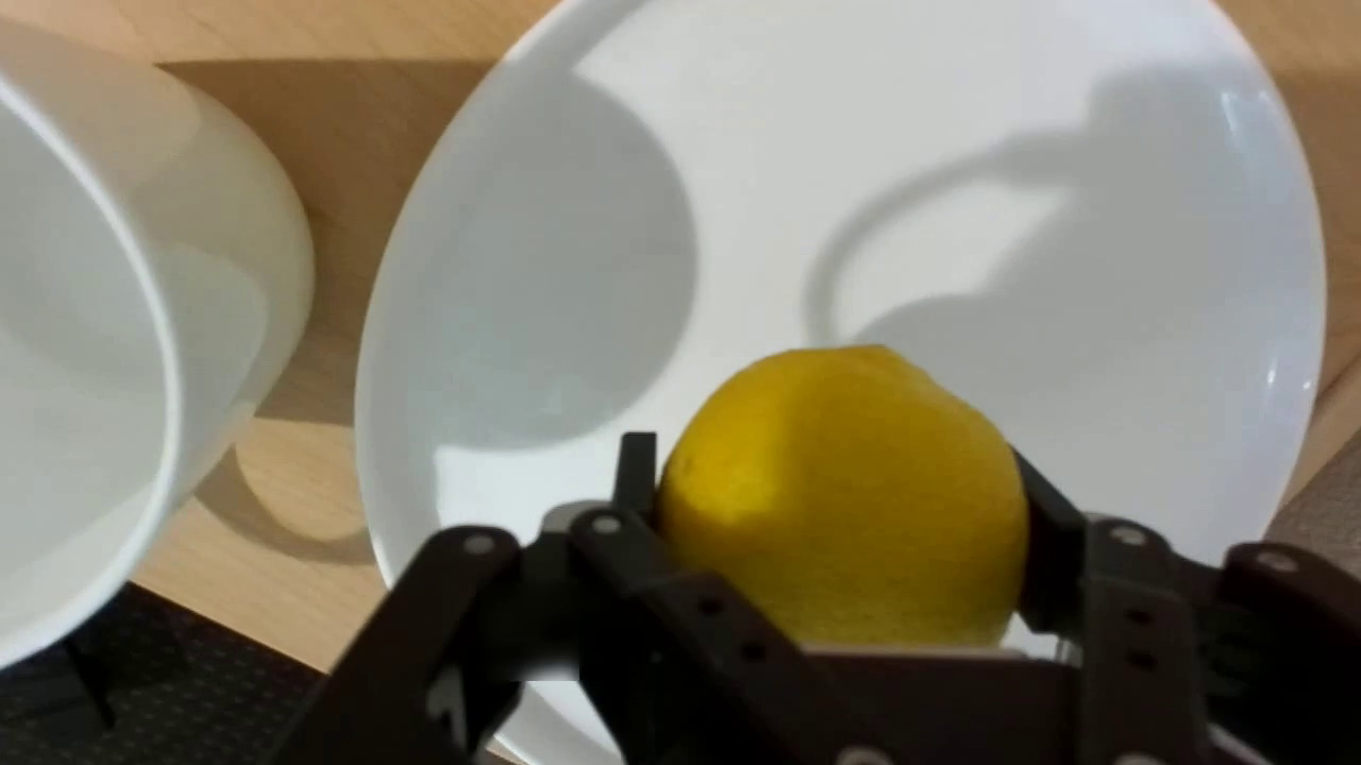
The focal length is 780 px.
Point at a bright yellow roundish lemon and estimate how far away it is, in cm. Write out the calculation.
Position in the image: (849, 505)
Opposite edges: (659, 496), (1024, 496)
Size in pixels = 1024 − 659 = 365 px
True size ≈ 6.3 cm
Depth = focal length × true size / size in pixels = 780 × 6.3 / 365 = 13.5 cm
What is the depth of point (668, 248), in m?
0.194
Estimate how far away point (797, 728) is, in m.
0.073
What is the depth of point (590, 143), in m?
0.183
